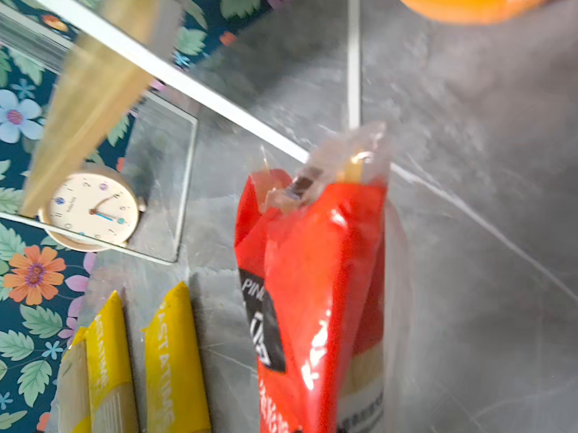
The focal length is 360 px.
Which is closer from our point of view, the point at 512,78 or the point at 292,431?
the point at 292,431

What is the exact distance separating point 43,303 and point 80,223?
0.270 metres

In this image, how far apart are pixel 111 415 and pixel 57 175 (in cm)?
27.2

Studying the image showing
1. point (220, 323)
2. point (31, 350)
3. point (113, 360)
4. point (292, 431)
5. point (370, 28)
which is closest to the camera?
point (292, 431)

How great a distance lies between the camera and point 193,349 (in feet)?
1.172

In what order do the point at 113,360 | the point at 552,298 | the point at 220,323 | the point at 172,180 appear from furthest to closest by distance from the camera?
1. the point at 172,180
2. the point at 113,360
3. the point at 220,323
4. the point at 552,298

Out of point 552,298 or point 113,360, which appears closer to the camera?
point 552,298

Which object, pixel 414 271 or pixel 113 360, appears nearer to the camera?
pixel 414 271

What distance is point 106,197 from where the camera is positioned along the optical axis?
56.2 centimetres

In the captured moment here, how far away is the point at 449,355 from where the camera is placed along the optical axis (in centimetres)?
18.8

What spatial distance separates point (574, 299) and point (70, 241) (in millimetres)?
617

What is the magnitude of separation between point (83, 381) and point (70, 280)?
299mm

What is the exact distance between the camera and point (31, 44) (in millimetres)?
726

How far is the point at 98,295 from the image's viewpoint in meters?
0.639

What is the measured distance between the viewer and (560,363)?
5.96 inches

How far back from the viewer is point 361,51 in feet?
1.050

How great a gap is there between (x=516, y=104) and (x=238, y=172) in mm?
281

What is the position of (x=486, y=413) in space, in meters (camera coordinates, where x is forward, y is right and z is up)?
(0.166, 0.098, -0.092)

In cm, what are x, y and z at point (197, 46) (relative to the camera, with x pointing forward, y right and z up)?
(62.6, -14.6, 26.1)

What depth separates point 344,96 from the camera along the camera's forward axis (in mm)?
320

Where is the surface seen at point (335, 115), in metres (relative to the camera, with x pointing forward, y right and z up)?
(0.321, 0.043, 0.082)

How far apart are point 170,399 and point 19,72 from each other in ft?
2.285

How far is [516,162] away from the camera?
0.194 m
